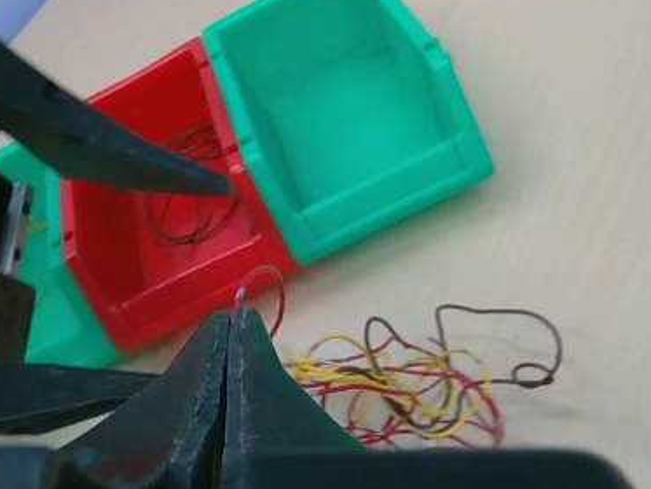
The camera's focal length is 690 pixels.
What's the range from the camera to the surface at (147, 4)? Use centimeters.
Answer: 68.1 cm.
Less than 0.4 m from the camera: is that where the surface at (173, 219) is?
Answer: No.
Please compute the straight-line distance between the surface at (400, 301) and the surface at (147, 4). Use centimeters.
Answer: 45.7 cm.
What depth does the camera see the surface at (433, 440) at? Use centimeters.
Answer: 33.8 cm.
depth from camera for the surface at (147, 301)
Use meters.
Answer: 0.397 m.
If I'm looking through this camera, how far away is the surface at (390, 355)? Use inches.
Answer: 14.7 in.
